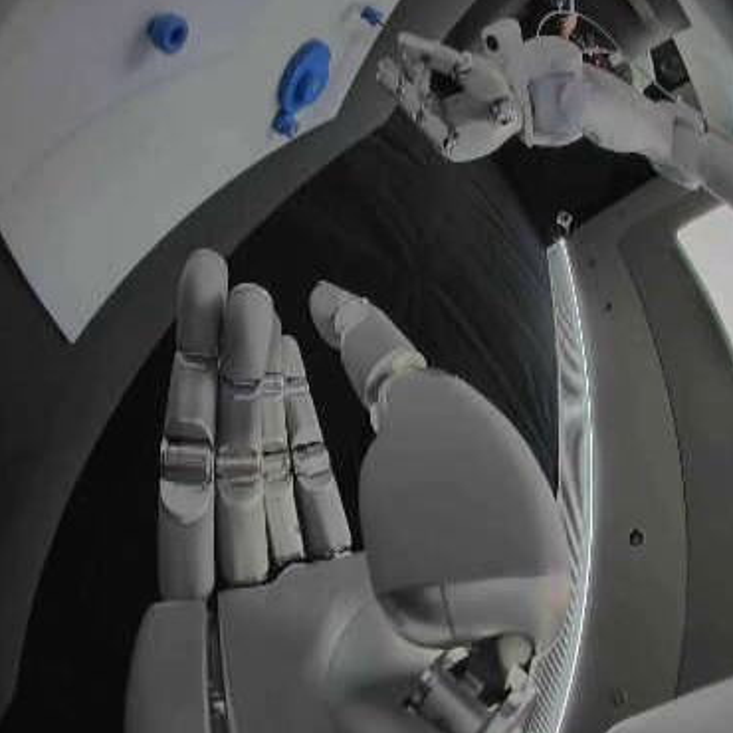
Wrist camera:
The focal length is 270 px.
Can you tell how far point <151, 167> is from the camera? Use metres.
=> The distance between the camera and point <151, 167> comes out to 0.11 m.
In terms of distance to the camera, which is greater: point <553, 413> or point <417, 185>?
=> Of point <553, 413> and point <417, 185>, the more remote from the camera is point <553, 413>.
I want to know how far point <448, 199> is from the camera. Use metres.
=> Point <448, 199> has a depth from the camera of 1.42 m.
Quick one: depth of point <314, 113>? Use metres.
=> The distance between the camera and point <314, 113> comes out to 0.26 m.
